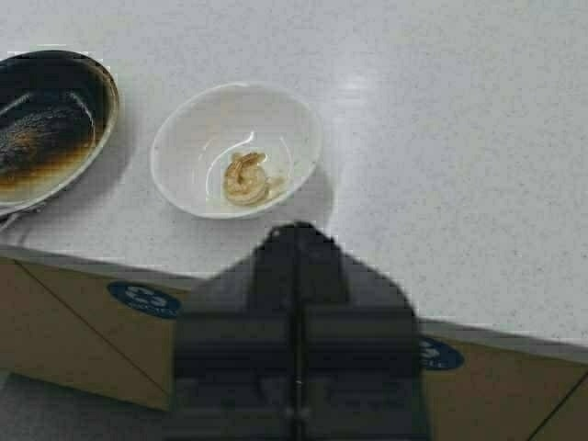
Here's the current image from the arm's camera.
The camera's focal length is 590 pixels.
Relative to the camera, the surface at 252,104 sits at a depth of 20 inches.
The distance from the camera to the surface at 407,165 comes out to 20 inches.
The distance from the camera to the bowl at 294,148 is 20 inches.
Judging by eye, the surface at 464,275 is 17 inches from the camera.
The bowl at 294,148 and the surface at 41,319 are 19 inches apart.
